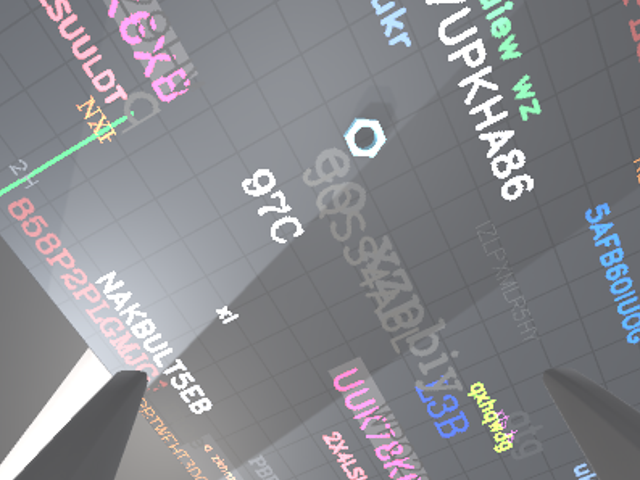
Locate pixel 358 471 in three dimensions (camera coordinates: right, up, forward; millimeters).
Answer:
(27, -174, 355)

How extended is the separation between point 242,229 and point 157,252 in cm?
5.5

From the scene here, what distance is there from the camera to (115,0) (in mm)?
250

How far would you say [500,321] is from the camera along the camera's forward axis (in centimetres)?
32.2

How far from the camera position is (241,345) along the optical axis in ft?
1.04

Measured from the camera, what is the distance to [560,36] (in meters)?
0.27

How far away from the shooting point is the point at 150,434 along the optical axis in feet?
3.83

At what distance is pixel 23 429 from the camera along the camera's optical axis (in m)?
1.14

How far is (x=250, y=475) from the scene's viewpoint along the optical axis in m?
0.35

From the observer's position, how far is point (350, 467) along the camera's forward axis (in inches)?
13.94

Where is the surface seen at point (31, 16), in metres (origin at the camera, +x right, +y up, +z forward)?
(-0.152, 0.116, 0.250)

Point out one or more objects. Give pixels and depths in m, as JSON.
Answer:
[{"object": "nut", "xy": [373, 145], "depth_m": 0.274}]
